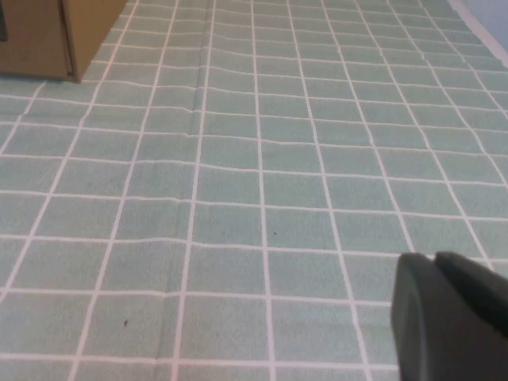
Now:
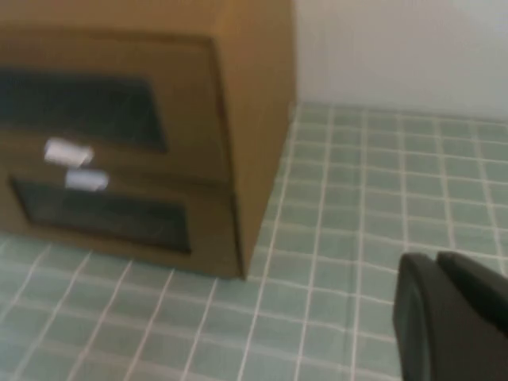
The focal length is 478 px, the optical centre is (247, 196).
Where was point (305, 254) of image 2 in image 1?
[149, 64]
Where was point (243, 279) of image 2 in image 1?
[76, 81]
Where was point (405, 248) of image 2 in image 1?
[254, 58]
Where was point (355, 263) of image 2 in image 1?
[204, 68]
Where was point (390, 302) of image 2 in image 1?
[240, 91]
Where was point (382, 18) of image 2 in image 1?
out of view
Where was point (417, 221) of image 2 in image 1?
[265, 42]
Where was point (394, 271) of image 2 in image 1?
[244, 72]
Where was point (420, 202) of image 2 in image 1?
[268, 30]
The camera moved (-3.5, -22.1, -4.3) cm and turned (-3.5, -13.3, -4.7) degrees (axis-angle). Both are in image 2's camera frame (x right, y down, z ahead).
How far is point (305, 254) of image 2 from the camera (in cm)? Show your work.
Match in image 1: (149, 64)
Lens distortion: small
Corrected for the turn = (149, 64) rotated by (3.5, 13.3, 4.7) degrees = (273, 31)
Parallax in y = 31 − 254 = -223 px
Pixels from centre = 31 − 196 = -165 px
Depth = (focal length × move down − pixels from centre × move ahead) ÷ parallax = (478 × (-22.1) − (-165) × (-4.3)) ÷ (-223) = (-10563.8 − 709.5) ÷ (-223) = -11273.3 ÷ (-223) = 50.6 cm
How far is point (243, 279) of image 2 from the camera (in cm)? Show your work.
Match in image 1: (76, 81)
Lens distortion: small
Corrected for the turn = (76, 81) rotated by (3.5, 13.3, 4.7) degrees = (202, 47)
Parallax in y = 47 − 279 = -232 px
Pixels from centre = 47 − 196 = -149 px
Depth = (focal length × move down − pixels from centre × move ahead) ÷ parallax = (478 × (-22.1) − (-149) × (-4.3)) ÷ (-232) = (-10563.8 − 640.7) ÷ (-232) = -11204.5 ÷ (-232) = 48.3 cm
